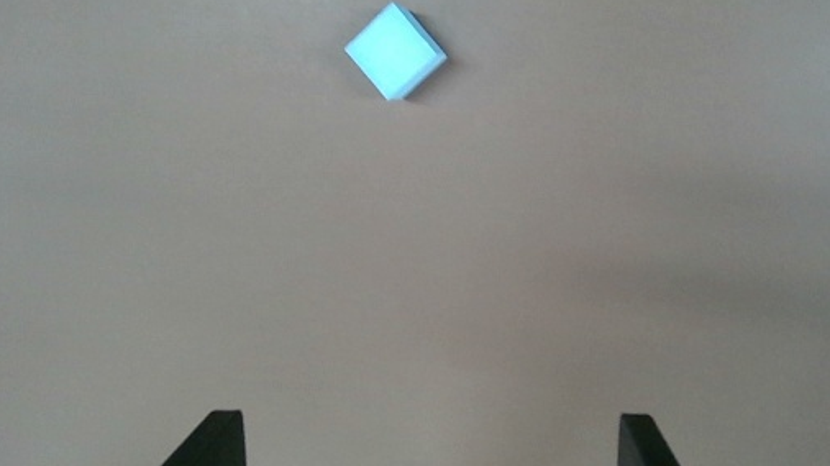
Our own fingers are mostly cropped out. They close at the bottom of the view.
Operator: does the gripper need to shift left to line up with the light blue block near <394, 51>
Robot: yes
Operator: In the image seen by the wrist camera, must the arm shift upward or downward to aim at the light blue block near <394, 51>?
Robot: up
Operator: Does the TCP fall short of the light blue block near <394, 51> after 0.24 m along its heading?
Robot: yes
